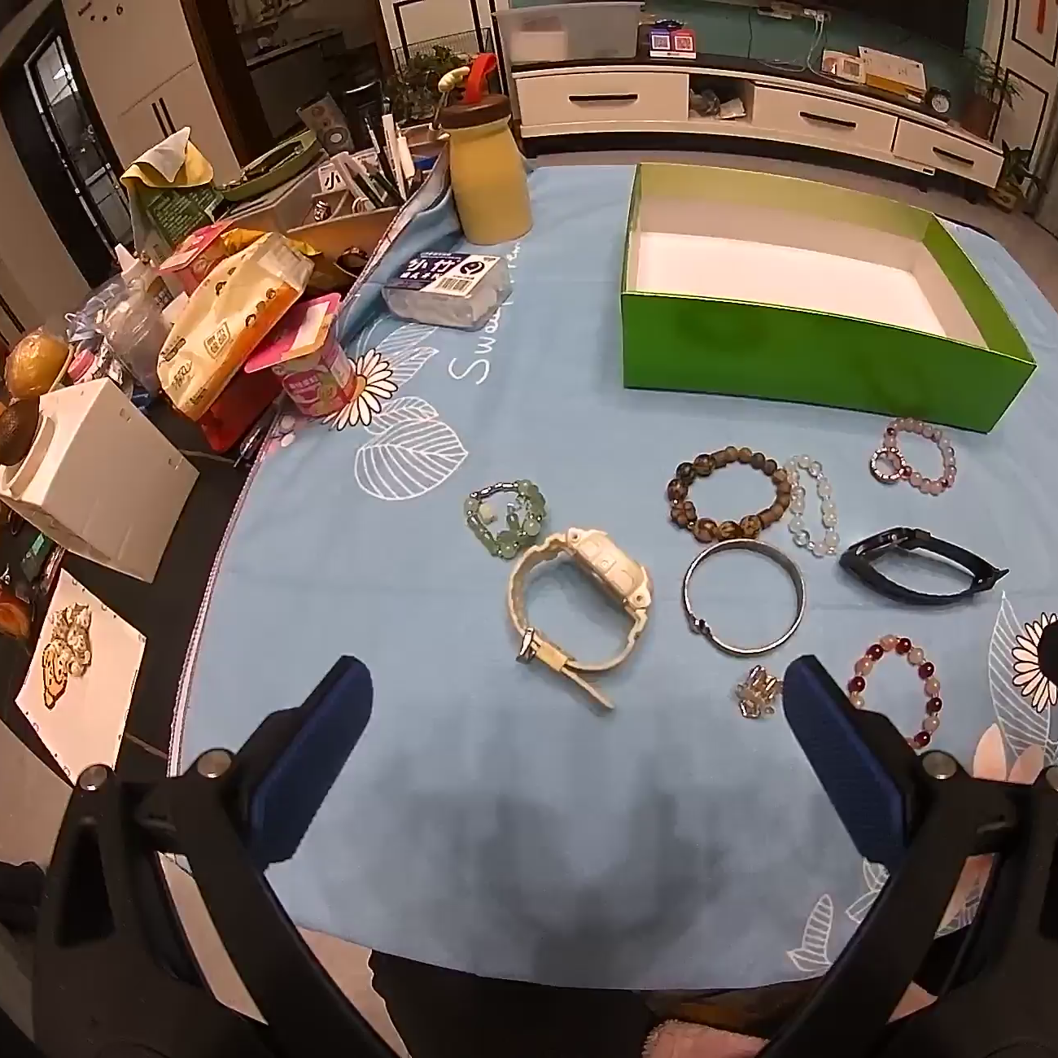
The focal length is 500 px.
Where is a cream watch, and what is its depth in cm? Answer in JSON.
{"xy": [622, 578], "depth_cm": 20.2}
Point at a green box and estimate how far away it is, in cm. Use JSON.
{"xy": [758, 284], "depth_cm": 34.9}
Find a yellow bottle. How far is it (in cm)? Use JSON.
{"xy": [487, 170], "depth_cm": 35.0}
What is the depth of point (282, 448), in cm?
30.6
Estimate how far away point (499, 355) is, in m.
0.33
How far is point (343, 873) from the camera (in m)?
0.17
